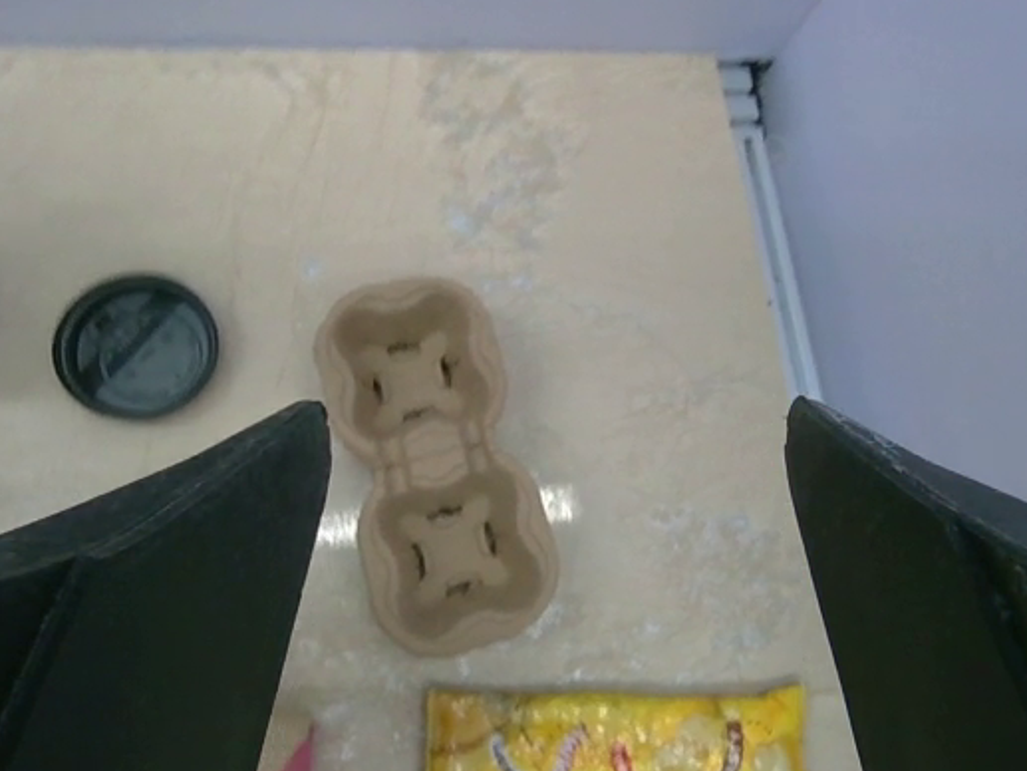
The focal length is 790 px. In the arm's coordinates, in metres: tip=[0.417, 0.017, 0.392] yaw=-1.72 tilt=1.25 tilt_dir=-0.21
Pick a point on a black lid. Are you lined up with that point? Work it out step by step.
Black lid: at (136, 342)
Going straight down, the gripper lands at: (453, 556)
Offset right in the image ≈ -0.205 m
Offset up in the image ≈ 0.126 m
Image right, in the arm's axes = (cos(yaw), sin(yaw)) = (cos(-1.72), sin(-1.72)) = (-0.149, -0.989)
Image up, in the arm's axes = (-sin(yaw), cos(yaw)) = (0.989, -0.149)
Move = offset right × image right + offset up × image up = -0.205 × (-0.149, -0.989) + 0.126 × (0.989, -0.149) = (0.155, 0.184) m
Target = tip + move = (0.417, 0.017) + (0.155, 0.184) = (0.572, 0.201) m
Length of the move = √(0.155² + 0.184²) = 0.241 m
Lined up (within 0.02 m)? 0.241 ≥ 0.02, so no
